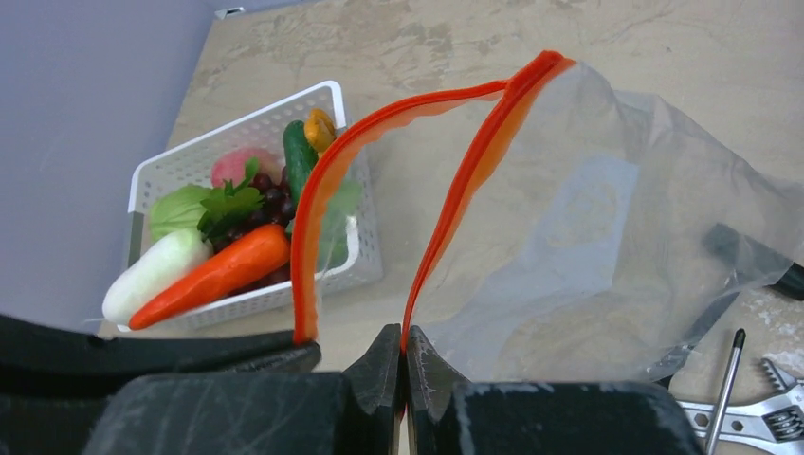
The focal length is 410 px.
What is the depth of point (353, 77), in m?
0.533
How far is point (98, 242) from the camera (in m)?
0.577
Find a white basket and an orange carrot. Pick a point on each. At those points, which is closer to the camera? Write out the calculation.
White basket: pixel (243, 123), depth ≈ 46.2 cm
Orange carrot: pixel (213, 275), depth ≈ 38.4 cm
Depths: 38.4 < 46.2
Answer: orange carrot
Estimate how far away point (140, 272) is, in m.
0.404
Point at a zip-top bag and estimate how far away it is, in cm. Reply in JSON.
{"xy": [588, 256], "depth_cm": 34.7}
